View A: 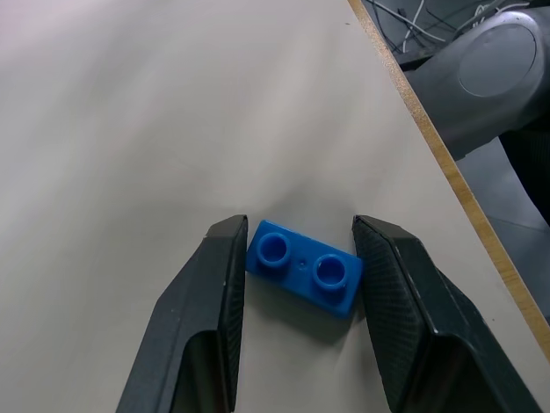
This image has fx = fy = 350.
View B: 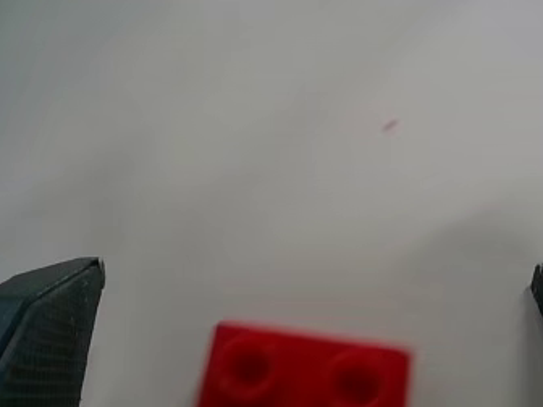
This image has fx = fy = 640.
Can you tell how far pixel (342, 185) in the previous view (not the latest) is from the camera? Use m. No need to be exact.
0.11 meters.

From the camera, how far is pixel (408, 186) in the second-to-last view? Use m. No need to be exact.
0.11 meters.

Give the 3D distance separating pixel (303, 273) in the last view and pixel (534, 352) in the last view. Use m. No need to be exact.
0.04 meters.

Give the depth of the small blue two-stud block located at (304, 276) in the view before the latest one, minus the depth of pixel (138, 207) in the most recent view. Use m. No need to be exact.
-0.03 meters.

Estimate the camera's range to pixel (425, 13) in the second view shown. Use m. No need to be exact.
0.14 meters.

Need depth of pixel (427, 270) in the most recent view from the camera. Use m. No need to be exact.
0.11 meters.

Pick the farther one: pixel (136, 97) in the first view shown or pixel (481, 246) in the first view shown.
Pixel (136, 97) in the first view shown.

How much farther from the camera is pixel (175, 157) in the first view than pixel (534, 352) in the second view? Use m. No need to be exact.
0.02 meters.

